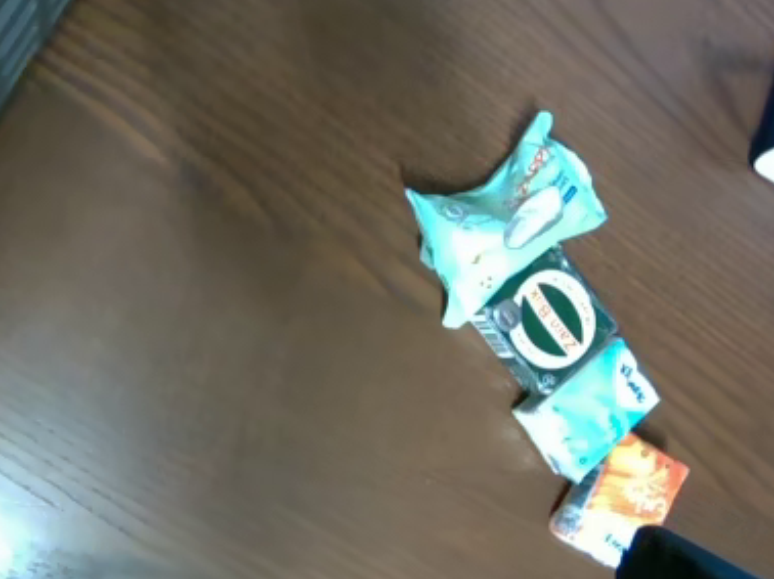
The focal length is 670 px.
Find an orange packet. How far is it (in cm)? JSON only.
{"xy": [621, 498], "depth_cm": 37.9}
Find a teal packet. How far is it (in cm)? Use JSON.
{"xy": [504, 215], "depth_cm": 35.8}
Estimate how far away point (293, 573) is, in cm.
36.5
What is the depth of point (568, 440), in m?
0.371
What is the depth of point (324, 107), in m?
0.369
